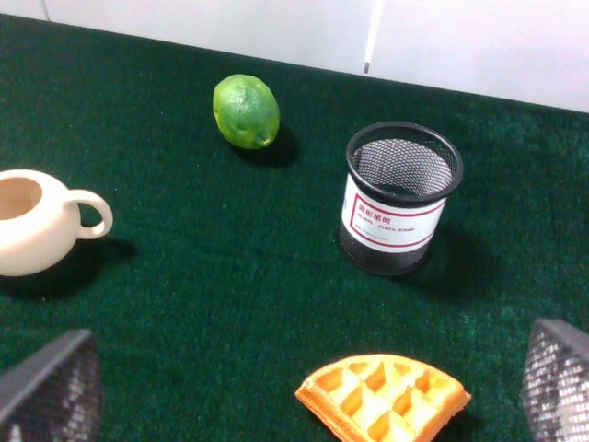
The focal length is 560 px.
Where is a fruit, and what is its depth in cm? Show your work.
Position in the image: (246, 110)
Opposite edges: (246, 75), (246, 148)
Apparent size = 148 - 75 = 73 px
Actual size ~ 7.0 cm
Depth = focal length * actual size / apparent size = 560 * 7.0 / 73 = 53.7 cm
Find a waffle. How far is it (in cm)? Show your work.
Position in the image: (371, 398)
Opposite edges: (297, 398), (469, 398)
Apparent size = 469 - 297 = 172 px
Actual size ~ 11.5 cm
Depth = focal length * actual size / apparent size = 560 * 11.5 / 172 = 37.4 cm
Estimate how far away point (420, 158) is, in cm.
46.3
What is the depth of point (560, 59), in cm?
60.8
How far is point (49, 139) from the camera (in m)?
0.553
